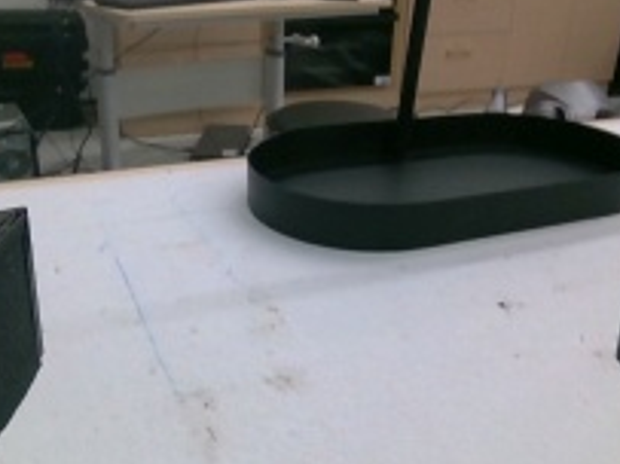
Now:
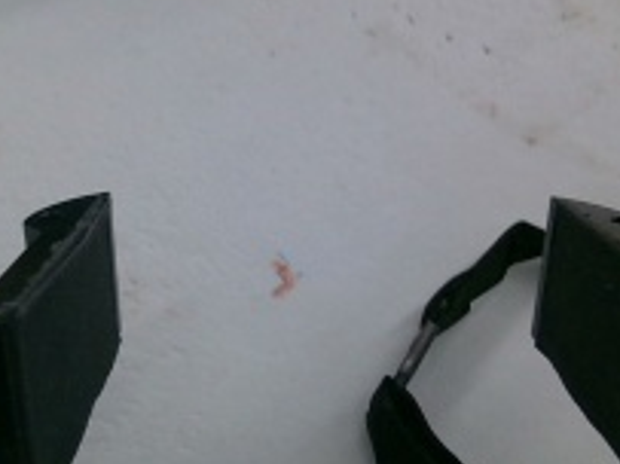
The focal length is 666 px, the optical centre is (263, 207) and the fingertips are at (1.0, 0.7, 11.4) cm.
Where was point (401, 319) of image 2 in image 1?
out of view
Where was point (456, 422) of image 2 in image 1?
out of view
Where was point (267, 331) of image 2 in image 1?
out of view
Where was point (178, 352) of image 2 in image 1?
out of view
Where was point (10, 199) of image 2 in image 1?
[318, 424]
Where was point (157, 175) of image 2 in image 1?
[431, 428]
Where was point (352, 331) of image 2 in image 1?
out of view
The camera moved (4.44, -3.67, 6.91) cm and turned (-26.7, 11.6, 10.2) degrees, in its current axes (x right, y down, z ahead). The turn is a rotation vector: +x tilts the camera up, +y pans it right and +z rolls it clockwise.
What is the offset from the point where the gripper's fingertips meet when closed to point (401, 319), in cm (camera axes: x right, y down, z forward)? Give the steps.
In image 1: out of view, so can't triangulate
Estimated depth ≈ 16.3 cm
Right of the camera = (x − centre x) × depth ÷ focal length = (401 − 263) × 16.3 ÷ 666 = 3.4 cm
Down from the camera = (y − centre y) × depth ÷ focal length = (319 − 207) × 16.3 ÷ 666 = 2.7 cm
Offset = (right, down, depth) − fingertips = (3.4, 2.7, 16.3) − (1.0, 0.7, 11.4) = (2.4, 2.0, 4.9) cm
Between the fingers? no
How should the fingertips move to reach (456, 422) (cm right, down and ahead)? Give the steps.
In image 1: out of view, so can't triangulate
Estimated depth ≈ 14.6 cm
Right of the camera = (x − centre x) × depth ÷ focal length = (456 − 263) × 14.6 ÷ 666 = 4.2 cm
Down from the camera = (y − centre y) × depth ÷ focal length = (422 − 207) × 14.6 ÷ 666 = 4.7 cm
Offset = (right, down, depth) − fingertips = (4.2, 4.7, 14.6) − (1.0, 0.7, 11.4) = (3.2, 4.0, 3.2) cm
Between the fingers? no
